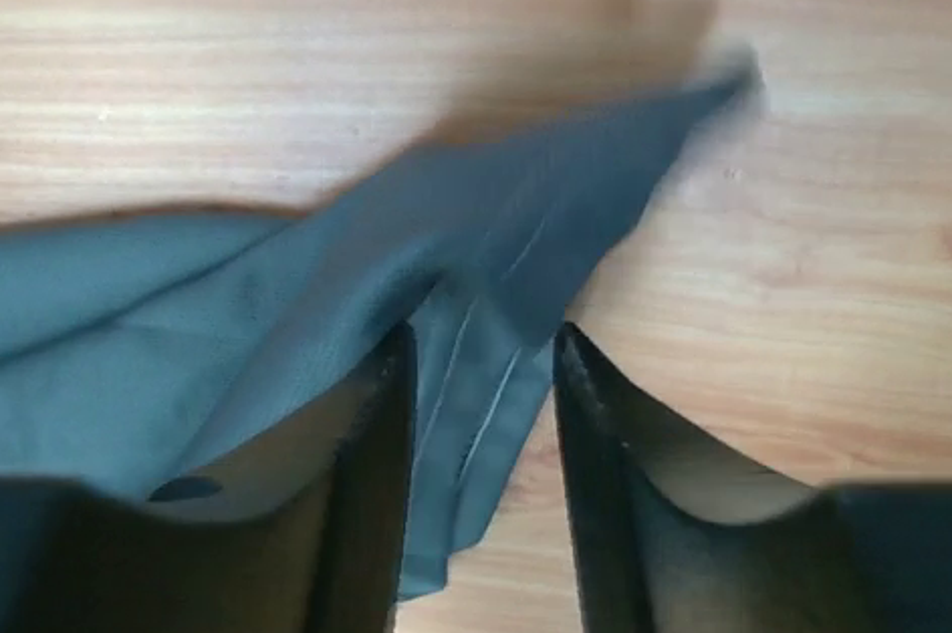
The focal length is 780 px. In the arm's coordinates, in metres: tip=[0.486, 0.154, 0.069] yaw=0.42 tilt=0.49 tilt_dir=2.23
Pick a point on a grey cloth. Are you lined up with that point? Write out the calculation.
Grey cloth: pixel (117, 351)
Going straight down, the gripper lands at: (505, 269)
Error right in the picture ≈ -0.108 m
Error up in the picture ≈ -0.033 m
Picture right, in the arm's axes = (cos(yaw), sin(yaw)) = (cos(0.42), sin(0.42)) = (0.913, 0.408)
Picture up, in the arm's axes = (-sin(yaw), cos(yaw)) = (-0.408, 0.913)
Move = error right · picture right + error up · picture up = -0.108 · (0.913, 0.408) + (-0.033) · (-0.408, 0.913) = (-0.085, -0.074) m
New position = tip + move = (0.486, 0.154) + (-0.085, -0.074) = (0.401, 0.080) m
Distance to move = √((-0.085)² + (-0.074)²) = 0.113 m
Lined up (within 0.02 m)? 0.113 ≥ 0.02, so no
